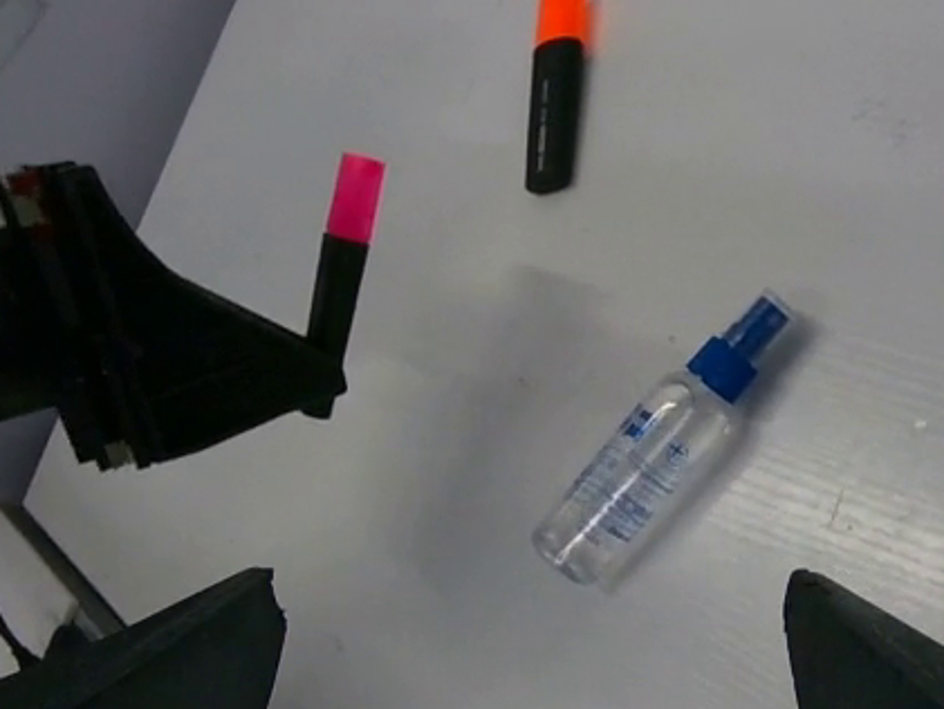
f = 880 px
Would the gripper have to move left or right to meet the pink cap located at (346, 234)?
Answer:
Left.
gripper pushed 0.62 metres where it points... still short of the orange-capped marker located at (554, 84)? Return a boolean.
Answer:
False
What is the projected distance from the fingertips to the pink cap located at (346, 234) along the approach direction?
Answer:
20.5 centimetres.
